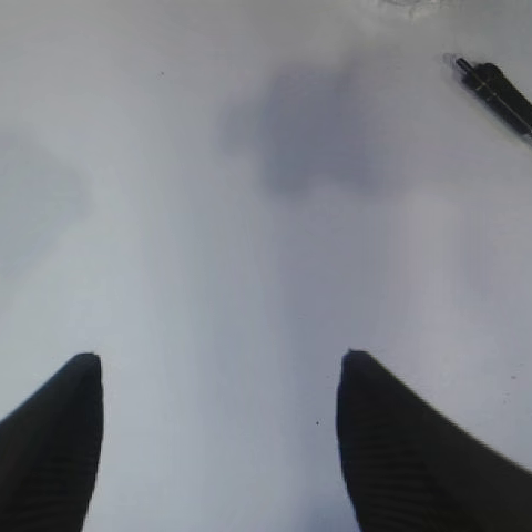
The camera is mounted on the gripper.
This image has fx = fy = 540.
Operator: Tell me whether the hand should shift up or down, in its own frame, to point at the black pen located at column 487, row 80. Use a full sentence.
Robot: In the end effector's frame, the vertical direction toward the black pen located at column 487, row 80 is up.
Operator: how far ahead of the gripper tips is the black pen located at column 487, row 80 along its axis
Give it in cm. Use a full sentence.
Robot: Along the gripper's pointing direction, the black pen located at column 487, row 80 lies ahead of the fingertips by 19.0 centimeters.
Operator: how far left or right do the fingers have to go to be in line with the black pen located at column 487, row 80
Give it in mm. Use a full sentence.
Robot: I need to move sideways to line up with the black pen located at column 487, row 80, and the move is 137 millimeters to the right.
